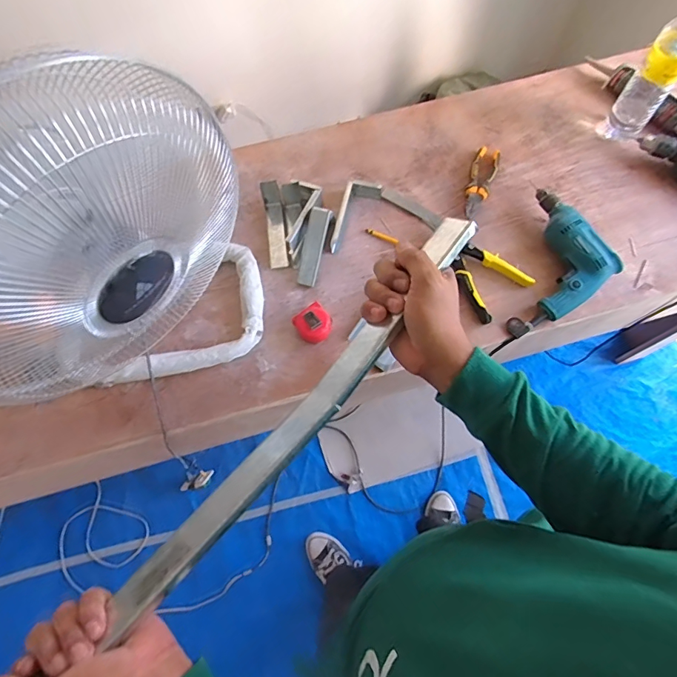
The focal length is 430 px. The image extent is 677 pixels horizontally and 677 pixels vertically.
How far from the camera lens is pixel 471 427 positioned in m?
0.425

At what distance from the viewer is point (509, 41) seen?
1.709 m

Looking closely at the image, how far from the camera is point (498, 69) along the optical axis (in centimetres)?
181.3

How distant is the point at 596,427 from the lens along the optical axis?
1436mm

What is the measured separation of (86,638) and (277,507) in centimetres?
104.9

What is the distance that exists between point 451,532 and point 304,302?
1.722 ft

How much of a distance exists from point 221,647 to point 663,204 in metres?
1.530

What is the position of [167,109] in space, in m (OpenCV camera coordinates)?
(-0.185, -0.248, 0.468)

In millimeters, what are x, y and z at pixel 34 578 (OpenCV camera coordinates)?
(-924, 730, 1314)

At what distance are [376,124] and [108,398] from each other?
793 mm

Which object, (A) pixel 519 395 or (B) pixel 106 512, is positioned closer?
(A) pixel 519 395

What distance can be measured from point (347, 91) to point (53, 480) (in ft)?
5.550

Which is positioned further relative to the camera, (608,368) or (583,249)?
(608,368)

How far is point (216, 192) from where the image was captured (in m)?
0.565

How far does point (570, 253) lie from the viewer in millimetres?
796

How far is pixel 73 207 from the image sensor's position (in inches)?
19.64

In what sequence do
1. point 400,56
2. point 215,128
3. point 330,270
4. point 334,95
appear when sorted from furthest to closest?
1. point 334,95
2. point 400,56
3. point 330,270
4. point 215,128

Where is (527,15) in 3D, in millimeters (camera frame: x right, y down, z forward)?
(716, -1225, 1643)

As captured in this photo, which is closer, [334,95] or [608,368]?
[608,368]

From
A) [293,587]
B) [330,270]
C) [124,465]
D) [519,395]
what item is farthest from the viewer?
[293,587]

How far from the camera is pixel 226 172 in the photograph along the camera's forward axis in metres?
0.555

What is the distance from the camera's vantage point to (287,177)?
946 millimetres

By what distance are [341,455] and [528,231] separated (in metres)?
0.872
